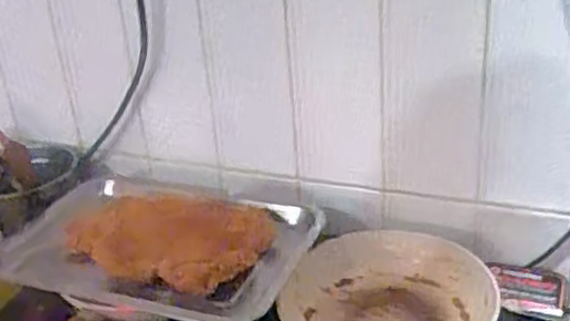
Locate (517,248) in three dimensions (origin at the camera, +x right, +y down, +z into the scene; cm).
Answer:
(25.1, 9.5, 76.7)

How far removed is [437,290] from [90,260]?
35.5 cm

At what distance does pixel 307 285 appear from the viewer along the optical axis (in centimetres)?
73.1

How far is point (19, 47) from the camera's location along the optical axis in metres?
0.93

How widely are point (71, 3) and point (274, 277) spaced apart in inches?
16.39

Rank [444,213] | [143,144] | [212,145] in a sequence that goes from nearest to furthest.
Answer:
[444,213]
[143,144]
[212,145]

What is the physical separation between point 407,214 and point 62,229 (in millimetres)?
377

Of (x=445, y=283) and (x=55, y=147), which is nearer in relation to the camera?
(x=445, y=283)

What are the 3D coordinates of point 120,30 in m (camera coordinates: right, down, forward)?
(-0.191, -0.152, 0.850)

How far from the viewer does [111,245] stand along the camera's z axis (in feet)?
2.45

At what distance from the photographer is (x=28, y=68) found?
3.075ft

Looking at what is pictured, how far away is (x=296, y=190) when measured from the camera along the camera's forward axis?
0.84m

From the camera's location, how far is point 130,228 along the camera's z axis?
77.3 cm

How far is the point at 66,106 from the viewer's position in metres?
0.95

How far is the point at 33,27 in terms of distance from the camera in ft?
2.97

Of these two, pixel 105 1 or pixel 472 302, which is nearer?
pixel 472 302

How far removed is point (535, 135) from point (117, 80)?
1.816 feet

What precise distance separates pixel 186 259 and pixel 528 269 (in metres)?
0.35

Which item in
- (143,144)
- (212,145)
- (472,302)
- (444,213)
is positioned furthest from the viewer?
(212,145)

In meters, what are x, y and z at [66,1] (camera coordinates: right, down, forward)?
(-0.257, -0.187, 0.861)

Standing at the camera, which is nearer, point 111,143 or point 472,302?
point 472,302

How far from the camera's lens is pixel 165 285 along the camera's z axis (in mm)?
685

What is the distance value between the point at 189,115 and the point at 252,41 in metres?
0.14
